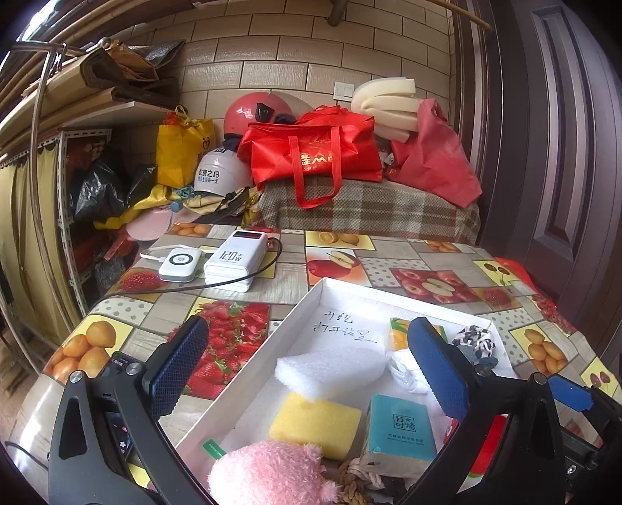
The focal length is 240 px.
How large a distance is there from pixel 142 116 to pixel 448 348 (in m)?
0.96

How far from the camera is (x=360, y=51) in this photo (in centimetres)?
73.3

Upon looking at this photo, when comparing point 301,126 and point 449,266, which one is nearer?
point 449,266

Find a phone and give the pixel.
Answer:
(116, 363)

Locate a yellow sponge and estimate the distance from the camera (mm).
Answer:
(315, 425), 131 mm

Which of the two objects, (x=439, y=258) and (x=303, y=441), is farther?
(x=439, y=258)

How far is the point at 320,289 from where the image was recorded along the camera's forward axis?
306 mm

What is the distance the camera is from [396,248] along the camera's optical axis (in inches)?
20.96

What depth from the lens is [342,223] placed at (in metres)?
0.69

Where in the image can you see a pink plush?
(271, 474)

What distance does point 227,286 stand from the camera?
1.069 ft

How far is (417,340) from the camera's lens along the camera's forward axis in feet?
0.32

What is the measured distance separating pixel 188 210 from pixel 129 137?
576 millimetres

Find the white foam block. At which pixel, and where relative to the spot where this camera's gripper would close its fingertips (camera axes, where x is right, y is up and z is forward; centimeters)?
(326, 371), offset (1.5, -5.6, 3.8)

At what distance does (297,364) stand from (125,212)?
32.55 inches

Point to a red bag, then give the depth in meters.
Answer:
(315, 155), 0.597 meters

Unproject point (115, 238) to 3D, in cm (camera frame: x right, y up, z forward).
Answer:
(-73.2, 5.8, 69.3)

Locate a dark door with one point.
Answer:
(563, 155)

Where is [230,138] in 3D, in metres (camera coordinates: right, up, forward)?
(-0.251, 0.378, 0.687)

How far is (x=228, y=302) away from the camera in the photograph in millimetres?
305

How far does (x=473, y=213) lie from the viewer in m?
0.64

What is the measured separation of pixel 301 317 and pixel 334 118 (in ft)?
1.94

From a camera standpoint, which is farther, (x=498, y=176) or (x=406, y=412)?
(x=498, y=176)
